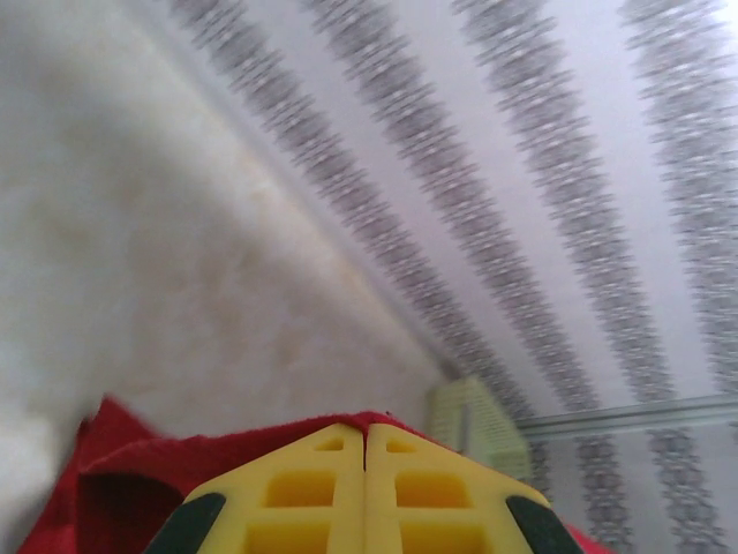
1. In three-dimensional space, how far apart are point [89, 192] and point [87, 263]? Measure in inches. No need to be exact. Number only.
3
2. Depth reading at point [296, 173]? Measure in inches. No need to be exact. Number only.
25
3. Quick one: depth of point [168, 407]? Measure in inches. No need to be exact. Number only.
16
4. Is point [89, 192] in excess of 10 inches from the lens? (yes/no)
Yes.
